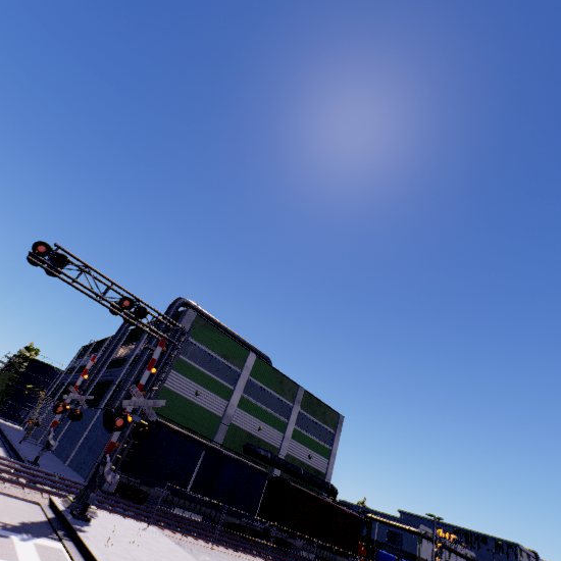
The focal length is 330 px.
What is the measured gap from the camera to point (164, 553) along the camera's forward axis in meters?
11.9

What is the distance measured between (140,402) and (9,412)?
71475mm

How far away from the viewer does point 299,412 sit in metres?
36.5

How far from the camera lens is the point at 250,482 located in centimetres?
2434

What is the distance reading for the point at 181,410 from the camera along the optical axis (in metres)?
27.3

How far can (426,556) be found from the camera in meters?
69.4

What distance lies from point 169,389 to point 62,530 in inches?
660

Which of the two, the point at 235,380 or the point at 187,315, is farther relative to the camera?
the point at 235,380

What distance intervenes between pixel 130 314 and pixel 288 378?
24.0 metres

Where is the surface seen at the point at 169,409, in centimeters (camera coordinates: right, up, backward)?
(-932, -1113, -2667)

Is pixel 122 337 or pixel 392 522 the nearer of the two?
pixel 122 337

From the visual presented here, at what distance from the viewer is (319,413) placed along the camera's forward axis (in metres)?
38.5

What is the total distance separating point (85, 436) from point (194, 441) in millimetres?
13566

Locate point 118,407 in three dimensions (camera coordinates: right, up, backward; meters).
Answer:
(-12.65, -10.21, -24.79)

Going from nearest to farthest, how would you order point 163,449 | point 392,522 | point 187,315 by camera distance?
1. point 163,449
2. point 187,315
3. point 392,522

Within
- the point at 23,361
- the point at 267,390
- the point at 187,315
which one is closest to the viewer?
the point at 187,315

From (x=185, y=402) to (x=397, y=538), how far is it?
240ft

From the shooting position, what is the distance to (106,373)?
36.4 meters

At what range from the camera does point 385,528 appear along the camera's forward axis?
7357 centimetres

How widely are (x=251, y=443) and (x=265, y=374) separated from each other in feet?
22.2

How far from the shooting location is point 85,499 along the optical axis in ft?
43.2

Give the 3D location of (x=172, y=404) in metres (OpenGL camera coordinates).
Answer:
(-9.15, -10.81, -26.96)
